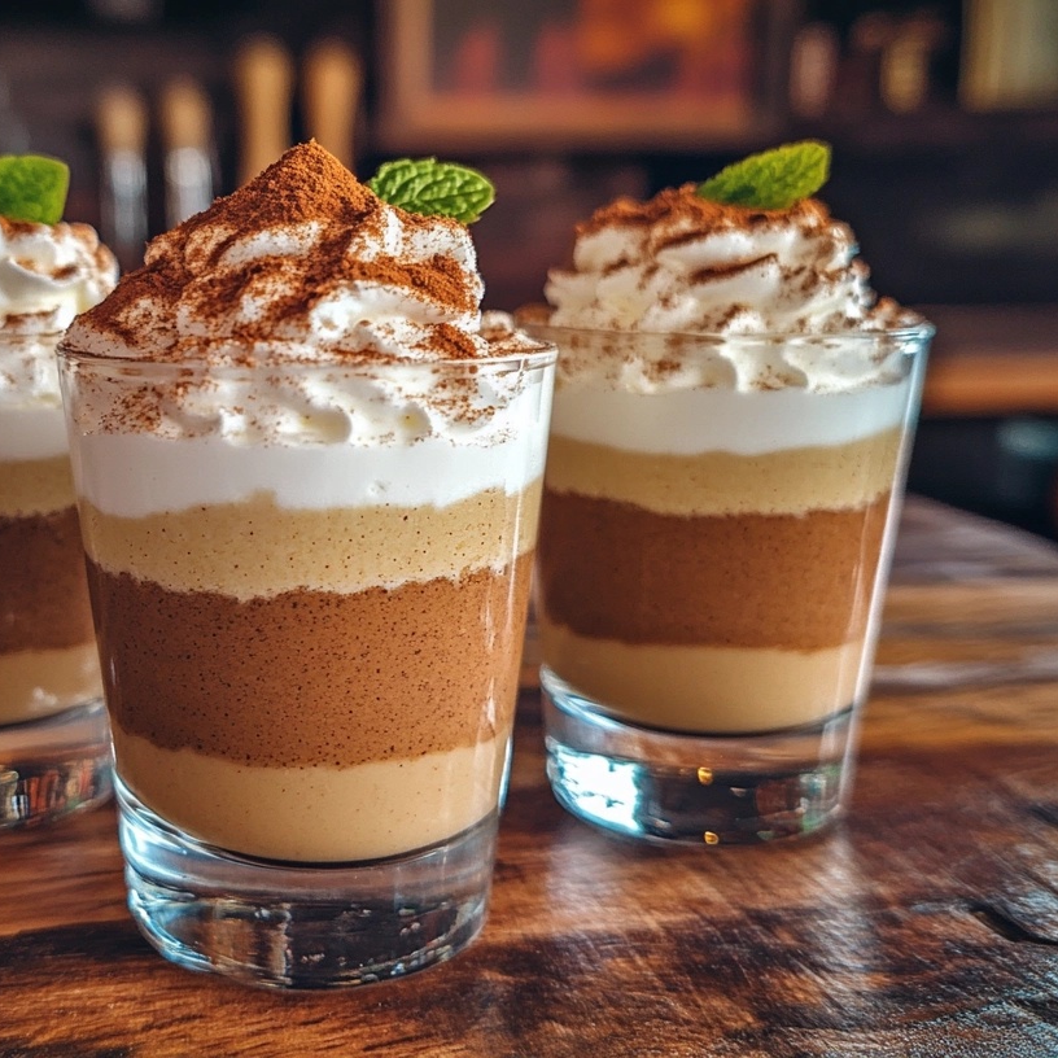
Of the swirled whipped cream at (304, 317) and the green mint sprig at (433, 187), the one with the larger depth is the green mint sprig.
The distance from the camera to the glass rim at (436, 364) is 0.208 m.
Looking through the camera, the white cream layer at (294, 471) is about 0.210 m away.
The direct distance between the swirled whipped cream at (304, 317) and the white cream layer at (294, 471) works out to 0.025 m.
